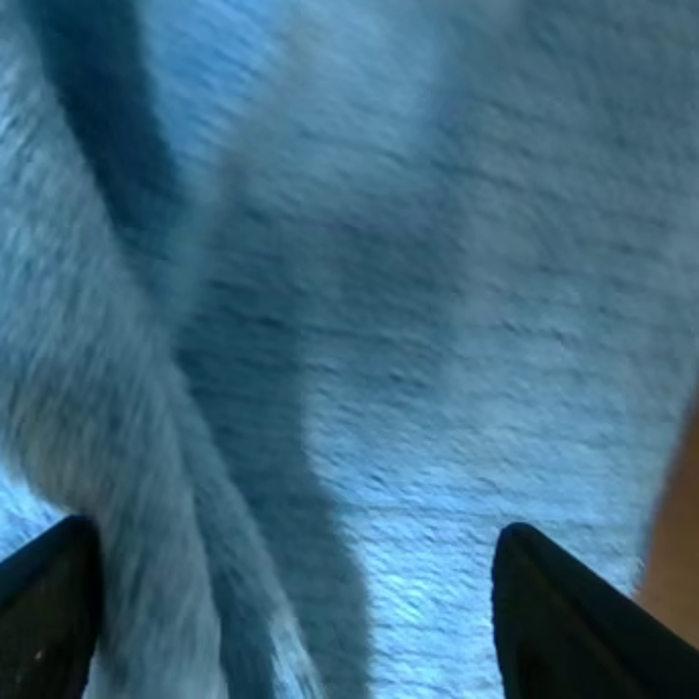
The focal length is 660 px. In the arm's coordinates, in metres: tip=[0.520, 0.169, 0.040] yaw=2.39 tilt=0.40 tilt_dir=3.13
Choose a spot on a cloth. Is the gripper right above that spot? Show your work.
Cloth: pixel (234, 259)
Where the gripper would land: (233, 467)
Offset right in the image ≈ 0.001 m
Offset up in the image ≈ 0.043 m
Image right, in the arm's axes = (cos(yaw), sin(yaw)) = (cos(2.39), sin(2.39)) = (-0.731, 0.683)
Image up, in the arm's axes = (-sin(yaw), cos(yaw)) = (-0.683, -0.731)
Move = offset right × image right + offset up × image up = 0.001 × (-0.731, 0.683) + 0.043 × (-0.683, -0.731) = (-0.030, -0.031) m
Target = tip + move = (0.520, 0.169) + (-0.030, -0.031) = (0.490, 0.138) m
Length of the move = √((-0.030)² + (-0.031)²) = 0.043 m
Lined up (within 0.02 m)? 0.043 ≥ 0.02, so no
